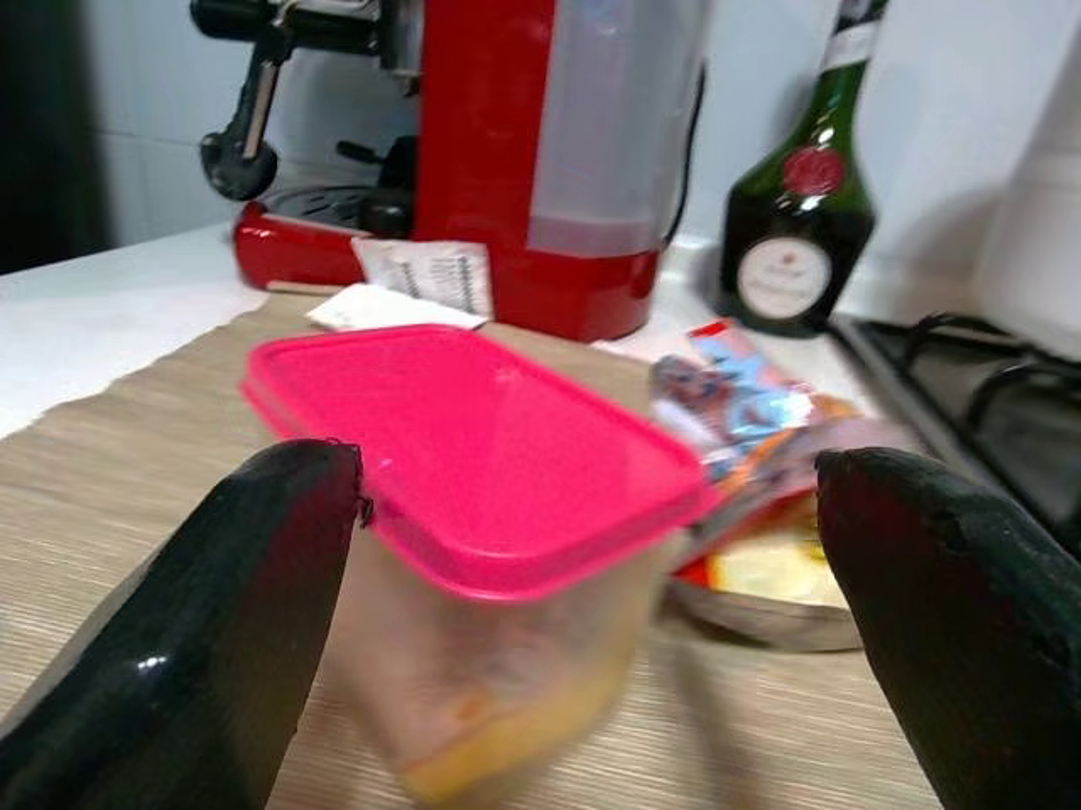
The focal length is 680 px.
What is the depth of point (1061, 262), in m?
0.343
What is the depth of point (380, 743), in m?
0.133
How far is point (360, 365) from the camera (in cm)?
16.2
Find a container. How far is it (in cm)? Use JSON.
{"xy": [492, 454], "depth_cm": 13.2}
